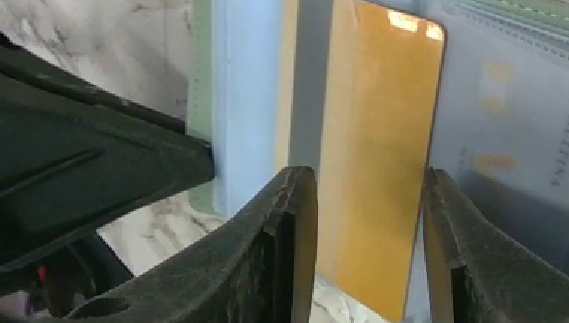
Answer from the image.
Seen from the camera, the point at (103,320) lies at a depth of three inches.
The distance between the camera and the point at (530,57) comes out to five inches.
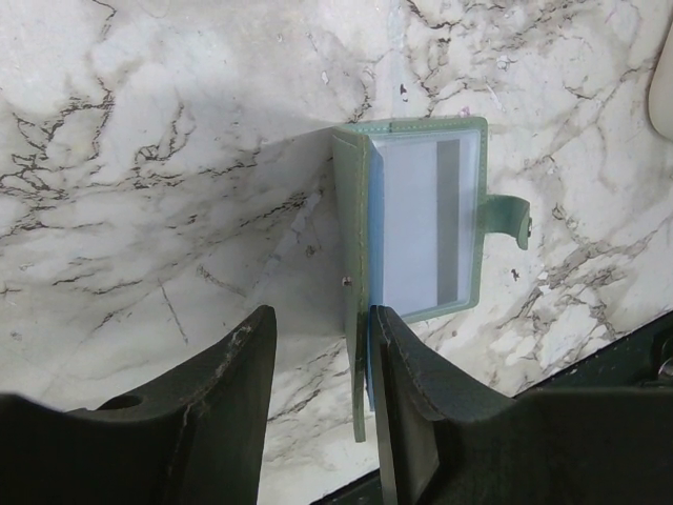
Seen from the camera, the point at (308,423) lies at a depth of nine inches.
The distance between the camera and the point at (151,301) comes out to seven inches.
